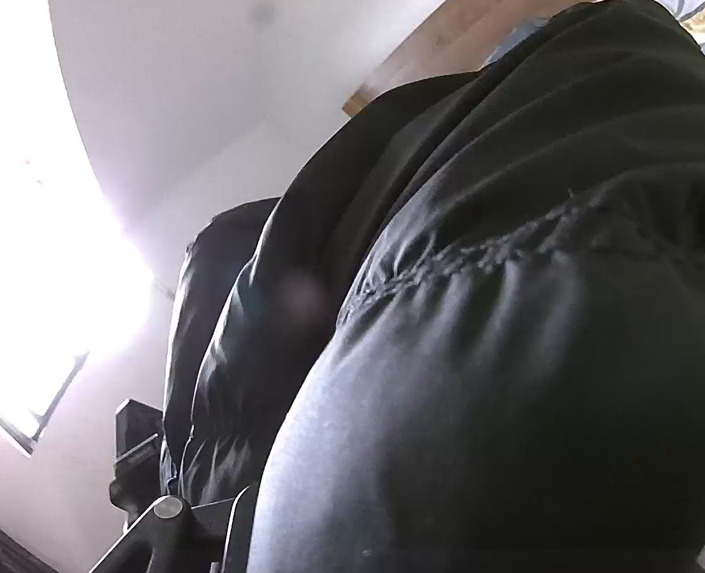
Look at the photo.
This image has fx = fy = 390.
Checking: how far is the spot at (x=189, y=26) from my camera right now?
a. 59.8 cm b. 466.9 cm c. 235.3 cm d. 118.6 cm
d
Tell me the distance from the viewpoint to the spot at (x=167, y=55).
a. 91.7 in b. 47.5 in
b
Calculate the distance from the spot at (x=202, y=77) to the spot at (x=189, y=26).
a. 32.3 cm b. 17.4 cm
a
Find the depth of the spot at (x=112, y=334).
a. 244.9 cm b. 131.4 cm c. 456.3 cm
b
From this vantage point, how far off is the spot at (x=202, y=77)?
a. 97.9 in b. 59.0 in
b
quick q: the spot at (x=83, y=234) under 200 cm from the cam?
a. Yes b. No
a
